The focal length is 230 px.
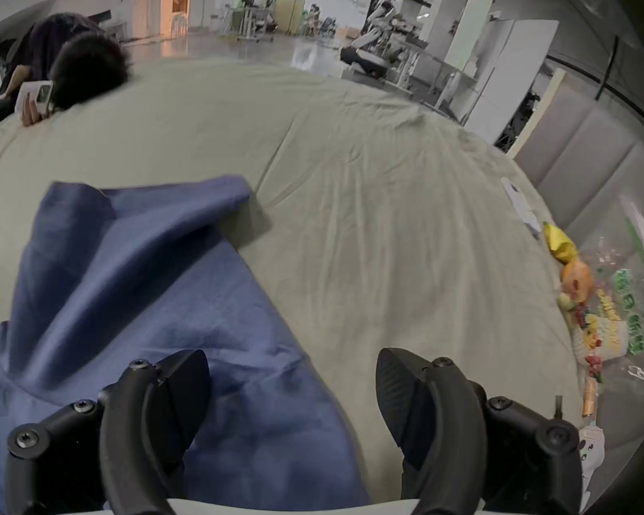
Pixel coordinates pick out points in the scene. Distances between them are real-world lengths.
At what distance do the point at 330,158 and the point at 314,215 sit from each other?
9.4 cm

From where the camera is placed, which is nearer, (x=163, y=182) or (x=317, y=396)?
(x=317, y=396)

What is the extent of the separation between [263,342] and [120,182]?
0.19 m

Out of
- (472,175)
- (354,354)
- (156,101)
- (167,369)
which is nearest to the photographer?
(167,369)

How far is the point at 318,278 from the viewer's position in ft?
0.51

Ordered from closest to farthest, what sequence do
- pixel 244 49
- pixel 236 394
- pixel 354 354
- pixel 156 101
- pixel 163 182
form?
1. pixel 236 394
2. pixel 354 354
3. pixel 163 182
4. pixel 156 101
5. pixel 244 49

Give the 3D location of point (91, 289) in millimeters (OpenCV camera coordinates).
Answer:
(-139, 22, 93)

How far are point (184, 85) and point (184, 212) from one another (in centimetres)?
35.7

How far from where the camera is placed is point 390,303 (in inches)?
6.25

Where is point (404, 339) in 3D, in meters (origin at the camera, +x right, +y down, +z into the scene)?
(0.056, 0.055, 0.146)

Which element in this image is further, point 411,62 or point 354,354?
point 411,62

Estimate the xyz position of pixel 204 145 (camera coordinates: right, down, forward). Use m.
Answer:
(-0.120, -0.117, 0.204)

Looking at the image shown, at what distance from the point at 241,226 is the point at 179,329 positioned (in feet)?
0.27

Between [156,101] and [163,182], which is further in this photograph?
[156,101]

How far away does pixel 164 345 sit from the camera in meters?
0.11

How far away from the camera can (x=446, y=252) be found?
8.12 inches

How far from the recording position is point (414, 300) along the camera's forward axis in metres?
0.17

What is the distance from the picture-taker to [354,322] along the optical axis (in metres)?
0.14

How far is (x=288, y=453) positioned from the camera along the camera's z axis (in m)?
0.09

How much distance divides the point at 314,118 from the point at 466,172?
27.0cm

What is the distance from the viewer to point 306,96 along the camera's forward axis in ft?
1.13

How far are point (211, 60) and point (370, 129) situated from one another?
0.50 metres

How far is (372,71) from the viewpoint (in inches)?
102.33
